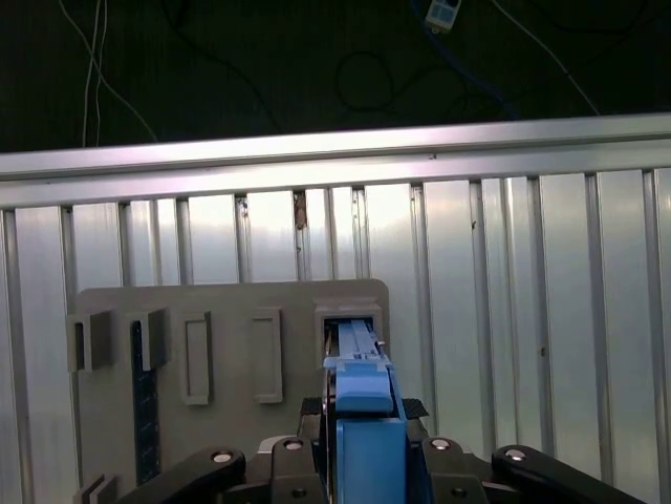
In camera coordinates, the blue rail at (362, 403) has a depth of 12.5 cm.
The spot at pixel (58, 394) is at a depth of 28.3 cm.
From the lens, the spot at pixel (225, 112) is about 109.2 cm away.
By my estimate, the spot at pixel (526, 151) is 28.2 cm from the camera.
The z-distance from the camera to the spot at pixel (490, 74) is 108.8 cm.
Seen from the camera, the spot at pixel (521, 229) lies at a depth of 28.3 cm.
